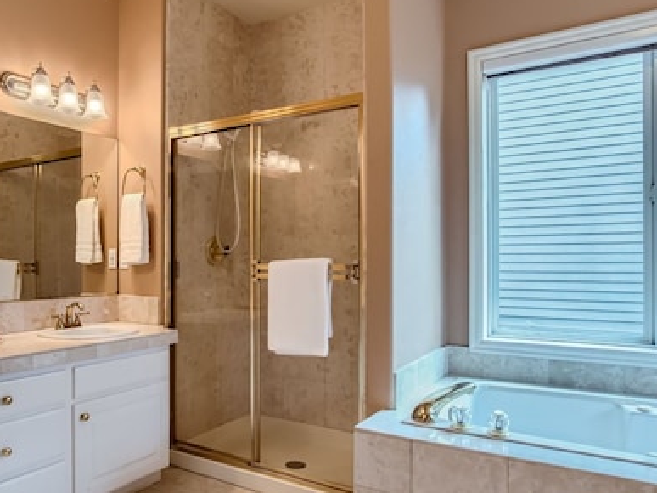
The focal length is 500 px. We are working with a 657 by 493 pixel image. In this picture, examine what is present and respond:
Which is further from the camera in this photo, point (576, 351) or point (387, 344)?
point (576, 351)

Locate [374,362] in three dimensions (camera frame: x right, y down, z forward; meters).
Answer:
(0.18, 0.50, 2.19)

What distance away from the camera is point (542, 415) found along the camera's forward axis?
8.15 feet

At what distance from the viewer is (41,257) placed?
2.47 m

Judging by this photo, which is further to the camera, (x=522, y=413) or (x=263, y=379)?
(x=263, y=379)

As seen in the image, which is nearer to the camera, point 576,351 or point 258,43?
point 576,351

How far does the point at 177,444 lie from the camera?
2.84 meters

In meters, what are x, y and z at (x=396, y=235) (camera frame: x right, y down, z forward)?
(0.27, -0.04, 2.17)

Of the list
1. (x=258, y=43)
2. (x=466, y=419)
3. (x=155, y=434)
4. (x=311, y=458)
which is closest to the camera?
(x=466, y=419)

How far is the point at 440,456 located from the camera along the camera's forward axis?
1834mm

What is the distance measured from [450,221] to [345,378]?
116 centimetres

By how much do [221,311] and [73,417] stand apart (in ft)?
3.90

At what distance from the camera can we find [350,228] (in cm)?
268

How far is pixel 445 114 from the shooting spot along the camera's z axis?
9.28ft

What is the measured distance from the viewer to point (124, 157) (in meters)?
2.93

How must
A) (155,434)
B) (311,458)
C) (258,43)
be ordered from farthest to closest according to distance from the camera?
(258,43) → (311,458) → (155,434)

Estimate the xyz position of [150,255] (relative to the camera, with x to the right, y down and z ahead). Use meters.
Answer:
(-1.05, 0.06, 2.80)

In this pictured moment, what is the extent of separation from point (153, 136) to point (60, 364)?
146 cm

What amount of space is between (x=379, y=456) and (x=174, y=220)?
1.76 meters

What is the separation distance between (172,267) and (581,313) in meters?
2.20

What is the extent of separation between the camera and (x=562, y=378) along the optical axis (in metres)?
2.62

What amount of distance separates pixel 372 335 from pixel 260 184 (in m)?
1.11

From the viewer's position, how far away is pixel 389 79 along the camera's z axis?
2170mm
